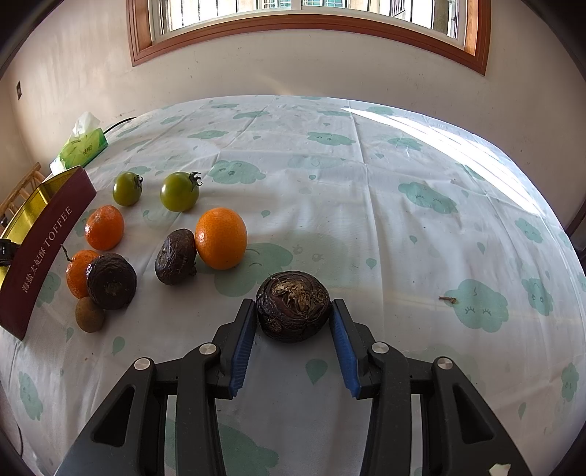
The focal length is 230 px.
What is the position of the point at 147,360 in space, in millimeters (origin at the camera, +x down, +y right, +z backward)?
(42, -55, -65)

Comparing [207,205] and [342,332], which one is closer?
[342,332]

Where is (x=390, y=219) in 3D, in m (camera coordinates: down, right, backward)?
(-0.025, 0.084, -0.177)

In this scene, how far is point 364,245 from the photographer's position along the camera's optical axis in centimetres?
15.9

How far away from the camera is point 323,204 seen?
18.8cm

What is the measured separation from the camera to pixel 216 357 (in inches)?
2.89

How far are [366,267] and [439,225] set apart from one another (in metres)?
0.10

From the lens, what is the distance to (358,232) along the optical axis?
16.7cm

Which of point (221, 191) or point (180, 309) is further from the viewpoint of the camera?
point (221, 191)

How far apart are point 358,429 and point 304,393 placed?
0.115 feet

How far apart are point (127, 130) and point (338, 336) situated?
65.0 centimetres

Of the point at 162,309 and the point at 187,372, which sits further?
the point at 162,309

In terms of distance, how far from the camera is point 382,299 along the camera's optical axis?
131mm

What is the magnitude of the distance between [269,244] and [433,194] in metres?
0.18

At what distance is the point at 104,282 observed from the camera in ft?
0.35

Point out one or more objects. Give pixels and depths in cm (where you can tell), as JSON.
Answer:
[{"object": "dark wrinkled passion fruit", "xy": [292, 305], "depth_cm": 10.5}, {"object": "small brown fruit", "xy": [89, 314]}]

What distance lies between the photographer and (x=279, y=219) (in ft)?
0.58

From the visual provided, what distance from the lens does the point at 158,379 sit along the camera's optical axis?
0.203ft
